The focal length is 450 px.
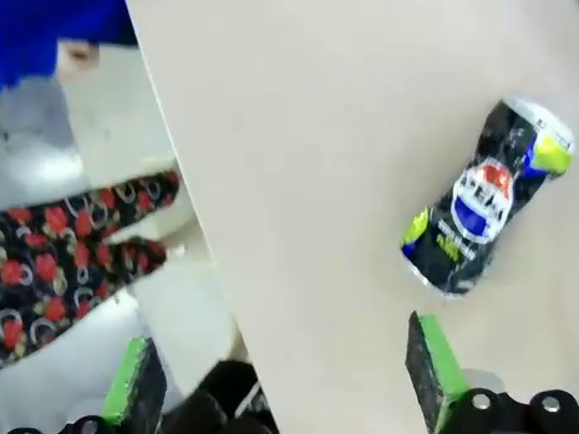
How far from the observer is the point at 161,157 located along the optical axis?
56.30 inches

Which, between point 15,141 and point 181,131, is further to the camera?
point 15,141

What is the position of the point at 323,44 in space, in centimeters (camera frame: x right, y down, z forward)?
(2.5, -12.2, 30.3)

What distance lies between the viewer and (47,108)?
155.2cm

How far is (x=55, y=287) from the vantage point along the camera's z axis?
0.82 m

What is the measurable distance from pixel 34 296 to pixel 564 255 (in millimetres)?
865

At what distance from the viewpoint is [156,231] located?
58.90 inches

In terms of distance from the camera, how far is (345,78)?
305 millimetres

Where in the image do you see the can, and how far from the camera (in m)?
(486, 199), 0.250 m

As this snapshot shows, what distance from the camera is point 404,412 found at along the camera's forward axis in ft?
1.19

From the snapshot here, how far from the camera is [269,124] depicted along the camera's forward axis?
1.101 ft

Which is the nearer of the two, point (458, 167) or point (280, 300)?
point (458, 167)

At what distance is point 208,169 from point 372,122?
14.1cm

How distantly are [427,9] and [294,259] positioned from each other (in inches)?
8.42

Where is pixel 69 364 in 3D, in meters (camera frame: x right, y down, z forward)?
(-1.088, 0.739, 1.969)

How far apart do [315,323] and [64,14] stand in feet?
1.69

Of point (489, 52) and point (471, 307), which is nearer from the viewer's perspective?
point (489, 52)

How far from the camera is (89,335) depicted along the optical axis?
1833 mm
